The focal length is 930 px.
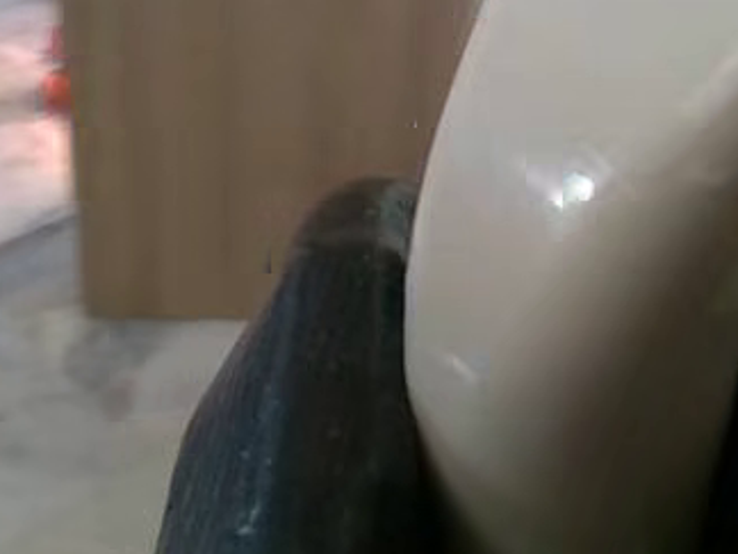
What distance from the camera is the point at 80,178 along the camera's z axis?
3.502 feet

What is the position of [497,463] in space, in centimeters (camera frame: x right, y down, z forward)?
(0.8, 1.2, 5.8)

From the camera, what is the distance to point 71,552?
0.92 metres

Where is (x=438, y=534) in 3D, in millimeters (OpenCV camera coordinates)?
(5, 17, 61)

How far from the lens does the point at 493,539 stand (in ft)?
0.20

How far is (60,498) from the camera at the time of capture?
38.13 inches

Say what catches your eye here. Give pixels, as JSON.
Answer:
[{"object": "dustpan handle", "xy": [645, 238]}]

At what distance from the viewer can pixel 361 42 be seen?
971 millimetres

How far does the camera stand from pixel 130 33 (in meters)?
0.95

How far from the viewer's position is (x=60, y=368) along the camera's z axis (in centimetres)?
112.9

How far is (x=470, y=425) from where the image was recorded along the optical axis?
0.190 feet
